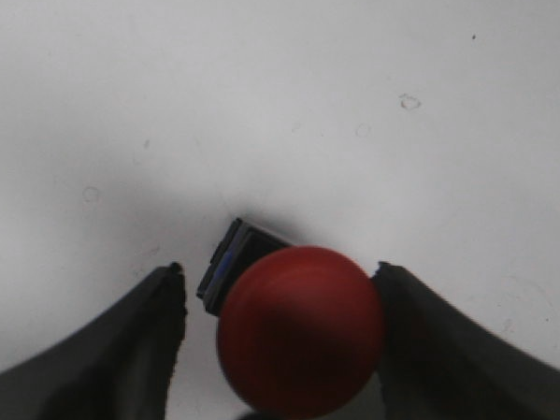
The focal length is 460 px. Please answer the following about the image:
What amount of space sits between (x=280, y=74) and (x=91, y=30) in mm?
69

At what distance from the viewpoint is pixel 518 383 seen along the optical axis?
2.73 inches

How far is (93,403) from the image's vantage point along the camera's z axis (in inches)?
2.71

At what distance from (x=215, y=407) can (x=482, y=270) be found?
0.122 metres

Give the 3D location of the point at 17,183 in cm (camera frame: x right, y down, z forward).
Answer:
(-8.9, -0.9, 15.5)

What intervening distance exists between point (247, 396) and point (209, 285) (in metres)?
0.053

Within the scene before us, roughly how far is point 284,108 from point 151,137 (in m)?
0.051

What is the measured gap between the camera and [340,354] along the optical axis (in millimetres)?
104

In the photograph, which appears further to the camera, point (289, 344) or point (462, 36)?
point (462, 36)

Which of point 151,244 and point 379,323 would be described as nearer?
point 379,323

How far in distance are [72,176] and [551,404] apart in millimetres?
149

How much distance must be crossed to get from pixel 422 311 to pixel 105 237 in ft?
0.371

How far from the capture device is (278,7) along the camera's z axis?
17.3 cm

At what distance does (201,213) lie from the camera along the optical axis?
6.67 inches

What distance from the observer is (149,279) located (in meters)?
0.114

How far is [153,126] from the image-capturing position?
0.164 meters

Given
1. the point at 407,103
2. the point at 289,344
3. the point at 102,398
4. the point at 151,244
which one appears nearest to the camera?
the point at 102,398

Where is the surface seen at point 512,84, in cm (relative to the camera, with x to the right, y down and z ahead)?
(10.0, -5.4, 19.7)

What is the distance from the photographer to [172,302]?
11.6 cm

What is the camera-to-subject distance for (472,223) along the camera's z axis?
0.196 meters

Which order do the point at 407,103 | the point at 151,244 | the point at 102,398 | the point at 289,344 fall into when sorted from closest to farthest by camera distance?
the point at 102,398, the point at 289,344, the point at 151,244, the point at 407,103

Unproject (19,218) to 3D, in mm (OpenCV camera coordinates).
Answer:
(-88, 3, 156)
